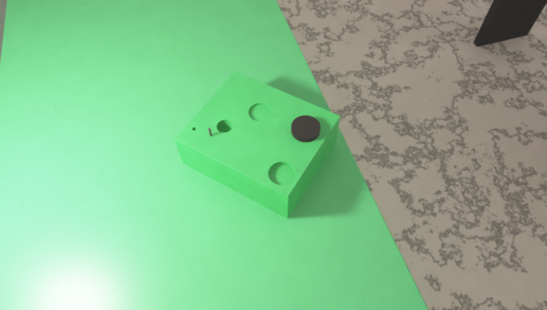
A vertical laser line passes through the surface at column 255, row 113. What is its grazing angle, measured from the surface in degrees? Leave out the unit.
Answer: 90
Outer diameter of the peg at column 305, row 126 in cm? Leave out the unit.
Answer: 5
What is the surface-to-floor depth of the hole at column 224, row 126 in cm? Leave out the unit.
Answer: 2
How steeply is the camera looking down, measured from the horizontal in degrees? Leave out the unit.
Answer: 56
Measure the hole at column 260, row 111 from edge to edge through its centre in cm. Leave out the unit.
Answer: 4
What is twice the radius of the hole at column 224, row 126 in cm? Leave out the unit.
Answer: 3
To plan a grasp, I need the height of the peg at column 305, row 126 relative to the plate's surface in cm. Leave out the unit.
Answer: 1
